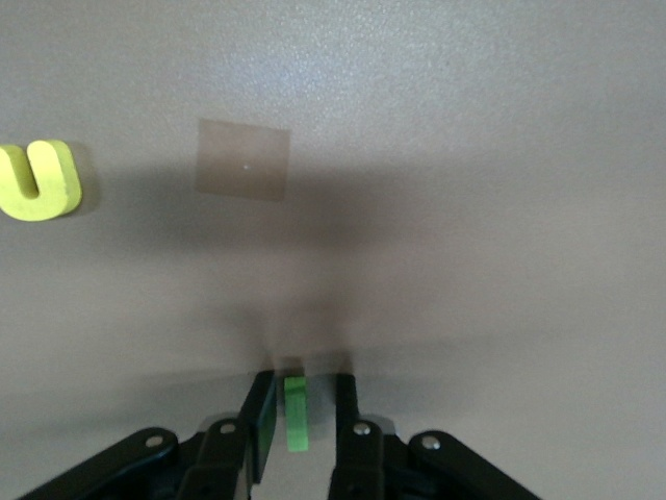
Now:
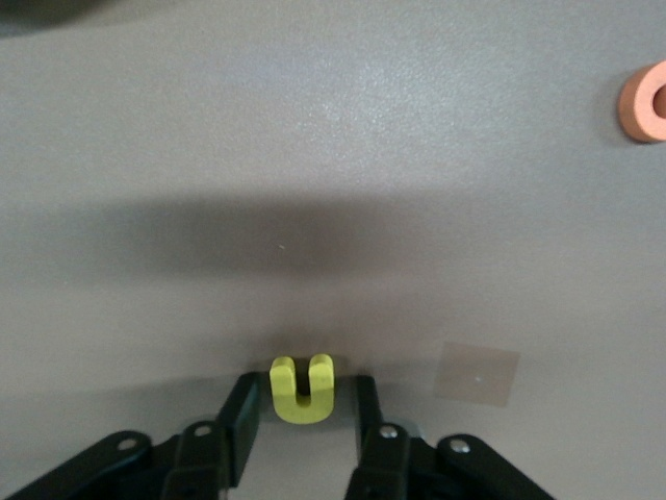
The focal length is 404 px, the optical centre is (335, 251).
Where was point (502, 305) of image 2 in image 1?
[258, 72]
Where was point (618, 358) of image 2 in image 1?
[406, 139]
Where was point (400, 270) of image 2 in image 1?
[128, 28]
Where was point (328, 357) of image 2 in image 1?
[57, 143]
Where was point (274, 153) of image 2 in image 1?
out of view
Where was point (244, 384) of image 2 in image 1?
on the gripper
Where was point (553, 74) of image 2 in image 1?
out of view
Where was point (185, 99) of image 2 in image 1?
out of view
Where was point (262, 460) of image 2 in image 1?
[15, 281]
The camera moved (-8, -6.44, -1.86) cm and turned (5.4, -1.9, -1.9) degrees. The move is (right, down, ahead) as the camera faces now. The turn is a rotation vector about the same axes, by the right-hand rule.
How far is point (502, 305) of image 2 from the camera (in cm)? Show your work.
Same point in image 1: (258, 72)
Lens distortion: small
With the camera's turn undone = (258, 72) rotated by (-5.4, 1.9, 1.9) degrees = (279, 115)
Disparity in x = 279 - 502 = -223 px
Pixels from centre = 279 - 335 = -56 px
Depth = (focal length * move right - pixels from centre * move ahead) / disparity = (404 * (-8) - (-56) * (-1.86)) / (-223) = (-3232 - 104.16) / (-223) = -3336.16 / (-223) = 15.0 cm
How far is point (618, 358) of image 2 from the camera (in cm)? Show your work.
Same point in image 1: (406, 139)
Lens distortion: small
With the camera's turn undone = (406, 139) rotated by (-5.4, 1.9, 1.9) degrees = (421, 181)
Disparity in x = 421 - 618 = -197 px
Pixels from centre = 421 - 335 = 86 px
Depth = (focal length * move right - pixels from centre * move ahead) / disparity = (404 * (-8) - 86 * (-1.86)) / (-197) = (-3232 - (-159.96)) / (-197) = -3072.04 / (-197) = 15.6 cm
